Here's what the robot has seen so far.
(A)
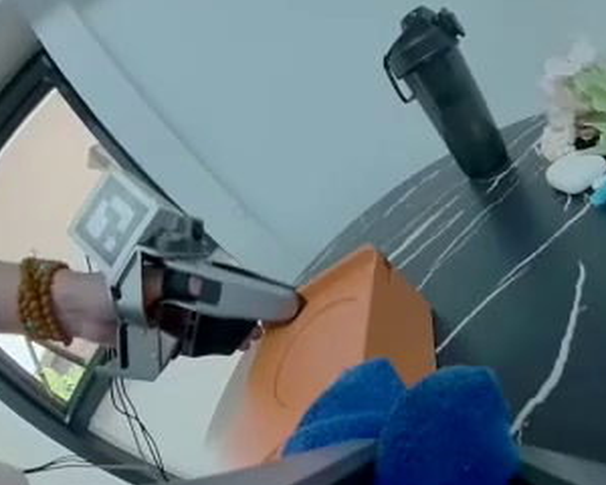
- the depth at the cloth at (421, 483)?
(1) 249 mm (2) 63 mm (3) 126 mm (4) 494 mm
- 2
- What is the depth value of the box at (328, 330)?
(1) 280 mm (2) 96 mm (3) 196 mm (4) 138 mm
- 3
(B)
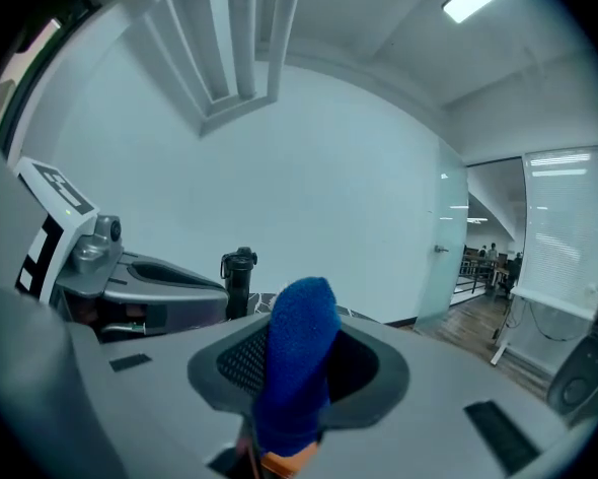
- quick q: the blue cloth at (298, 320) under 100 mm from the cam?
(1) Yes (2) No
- 1
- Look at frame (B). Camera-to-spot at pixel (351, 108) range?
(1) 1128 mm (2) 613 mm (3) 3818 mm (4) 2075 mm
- 1
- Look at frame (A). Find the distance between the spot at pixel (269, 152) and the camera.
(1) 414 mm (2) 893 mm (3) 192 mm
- 2
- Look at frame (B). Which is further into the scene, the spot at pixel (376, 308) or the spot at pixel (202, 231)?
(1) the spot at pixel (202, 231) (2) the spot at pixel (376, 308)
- 2
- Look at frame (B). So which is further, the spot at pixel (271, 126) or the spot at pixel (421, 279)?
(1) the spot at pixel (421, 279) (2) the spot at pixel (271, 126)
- 1
